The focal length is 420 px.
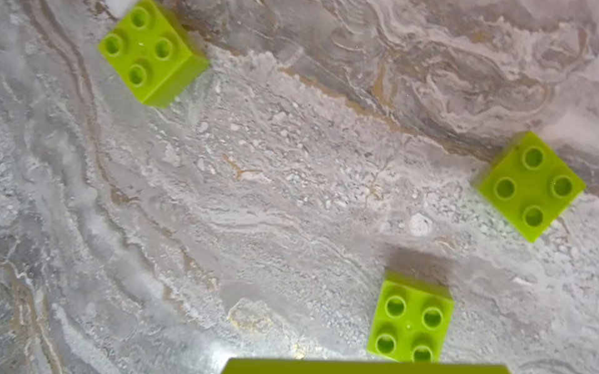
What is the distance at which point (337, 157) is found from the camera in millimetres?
201

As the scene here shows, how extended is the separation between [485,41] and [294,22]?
0.290 feet

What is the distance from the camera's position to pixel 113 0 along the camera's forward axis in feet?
0.73

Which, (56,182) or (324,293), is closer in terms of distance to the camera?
(324,293)

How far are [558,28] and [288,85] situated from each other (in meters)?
0.12

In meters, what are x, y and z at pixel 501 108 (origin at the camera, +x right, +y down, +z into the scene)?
(0.093, -0.034, 0.182)

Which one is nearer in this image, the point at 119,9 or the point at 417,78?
the point at 417,78

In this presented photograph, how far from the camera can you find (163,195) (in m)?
0.22

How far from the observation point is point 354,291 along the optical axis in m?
0.20

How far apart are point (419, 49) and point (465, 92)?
2.8 cm

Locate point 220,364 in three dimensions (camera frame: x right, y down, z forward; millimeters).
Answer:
(-38, 84, 221)

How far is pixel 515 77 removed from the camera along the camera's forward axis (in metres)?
0.18

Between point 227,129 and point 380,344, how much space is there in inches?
4.66

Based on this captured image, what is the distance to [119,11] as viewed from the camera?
0.22 meters

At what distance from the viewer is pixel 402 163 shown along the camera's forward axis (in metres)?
0.19

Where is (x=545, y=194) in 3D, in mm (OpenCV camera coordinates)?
(102, 3, 162)

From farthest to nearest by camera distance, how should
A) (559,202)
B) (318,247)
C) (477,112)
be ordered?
(318,247), (477,112), (559,202)

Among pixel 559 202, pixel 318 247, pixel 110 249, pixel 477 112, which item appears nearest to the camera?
pixel 559 202

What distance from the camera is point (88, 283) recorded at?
0.23 metres

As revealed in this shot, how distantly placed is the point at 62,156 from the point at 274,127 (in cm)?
11.0

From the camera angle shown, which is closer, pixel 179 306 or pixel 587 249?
pixel 587 249

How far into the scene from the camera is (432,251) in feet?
0.63

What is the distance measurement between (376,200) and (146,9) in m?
0.13
